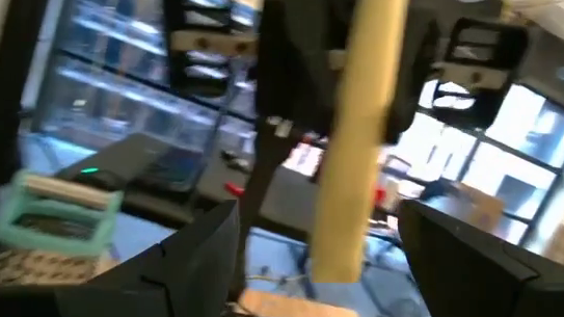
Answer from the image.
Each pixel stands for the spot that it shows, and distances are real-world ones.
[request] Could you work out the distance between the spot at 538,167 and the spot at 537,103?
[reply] 0.91 meters.
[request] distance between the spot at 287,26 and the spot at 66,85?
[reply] 3.75 meters.
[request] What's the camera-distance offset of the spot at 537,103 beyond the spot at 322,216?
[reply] 4.15 meters.
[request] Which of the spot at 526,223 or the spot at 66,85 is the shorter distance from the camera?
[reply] The spot at 66,85.
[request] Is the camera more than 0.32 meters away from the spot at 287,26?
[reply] No.
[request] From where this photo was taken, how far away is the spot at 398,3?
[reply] 0.12 meters.
